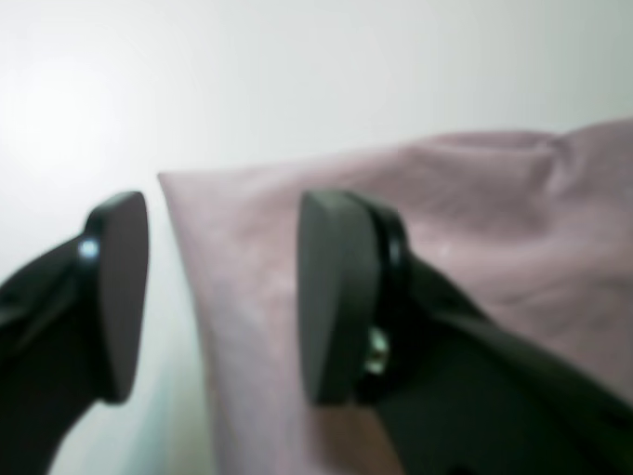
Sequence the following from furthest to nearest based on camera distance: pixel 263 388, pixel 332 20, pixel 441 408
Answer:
pixel 332 20 > pixel 263 388 > pixel 441 408

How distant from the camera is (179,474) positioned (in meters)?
0.15

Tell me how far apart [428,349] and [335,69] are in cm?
14.3

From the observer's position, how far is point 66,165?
16.5cm

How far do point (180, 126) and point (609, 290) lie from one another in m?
0.14

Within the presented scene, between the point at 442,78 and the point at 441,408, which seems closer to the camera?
the point at 441,408

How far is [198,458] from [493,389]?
0.12 metres

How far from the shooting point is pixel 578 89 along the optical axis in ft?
0.75

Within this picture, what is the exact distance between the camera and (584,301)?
16.0 centimetres

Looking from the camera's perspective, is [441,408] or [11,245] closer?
[441,408]

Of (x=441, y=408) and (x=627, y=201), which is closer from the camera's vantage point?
(x=441, y=408)

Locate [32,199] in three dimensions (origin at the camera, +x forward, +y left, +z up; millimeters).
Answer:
(160, 97, 13)

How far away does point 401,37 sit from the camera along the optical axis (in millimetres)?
212

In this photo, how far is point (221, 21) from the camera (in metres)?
0.19

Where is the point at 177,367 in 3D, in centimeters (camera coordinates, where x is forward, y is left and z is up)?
(15.9, 4.6, -4.3)

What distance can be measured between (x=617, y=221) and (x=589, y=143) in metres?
0.03

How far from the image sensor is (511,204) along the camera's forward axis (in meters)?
0.17

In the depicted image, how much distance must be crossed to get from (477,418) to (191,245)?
109mm

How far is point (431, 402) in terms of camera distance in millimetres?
84

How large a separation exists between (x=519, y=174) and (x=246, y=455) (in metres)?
0.12

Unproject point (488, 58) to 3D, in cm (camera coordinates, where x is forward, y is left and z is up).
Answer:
(22.0, -6.7, 7.2)

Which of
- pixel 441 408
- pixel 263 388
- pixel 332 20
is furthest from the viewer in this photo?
pixel 332 20

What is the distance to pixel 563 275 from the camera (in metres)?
0.16
